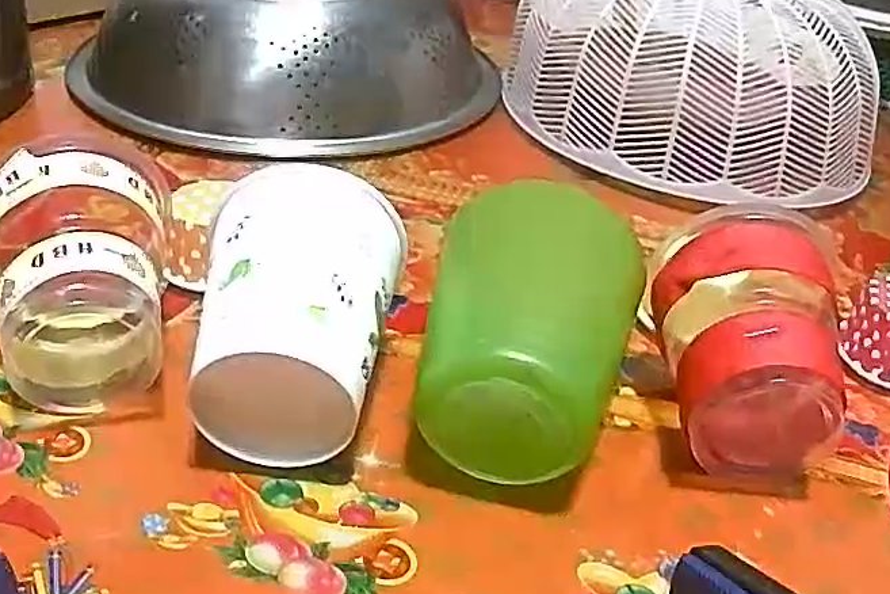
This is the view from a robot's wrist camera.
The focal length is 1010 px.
> Suppose the image is rotated 180 degrees. Which of the green cup at <526, 334> or the upturned steel colander would end up nearer the top edge?
The green cup.
> Which of the upturned steel colander or the green cup at <526, 334> would a ball rolled straight from the camera at constant speed hit first, if aimed at each in turn?
The green cup.
> If a scanner moves across this frame left to right, which of the upturned steel colander or the green cup at <526, 334> gets scanned earlier?
The upturned steel colander.
> Suppose the upturned steel colander gets nudged to the left in the picture; would it end up more centred?
No.
> Reading the image line by line, starting at the top like a page of text, which of the white paper cup at <295, 334> or the upturned steel colander comes later?
The white paper cup.
> Suppose wrapping paper unrolled sideways across the frame reached the white paper cup at <295, 334> first and the green cup at <526, 334> second. Which edge, left or right, did it start at?
Left.
